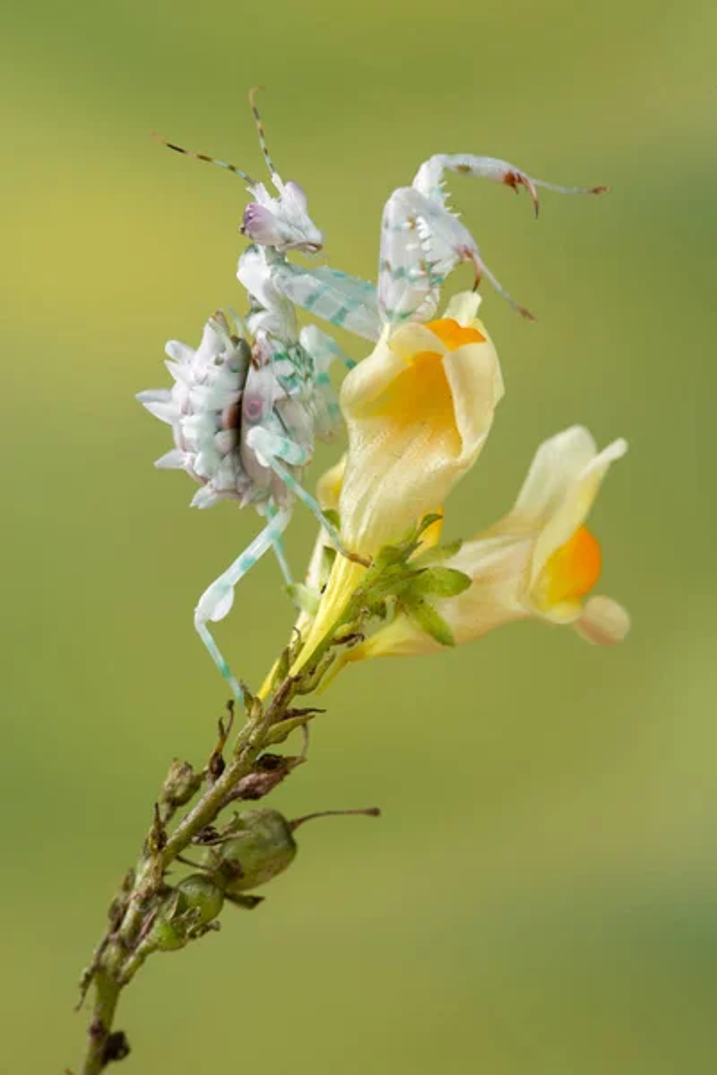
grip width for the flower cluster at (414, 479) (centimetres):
2
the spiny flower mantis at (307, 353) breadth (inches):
1
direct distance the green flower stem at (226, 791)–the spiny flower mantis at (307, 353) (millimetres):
35
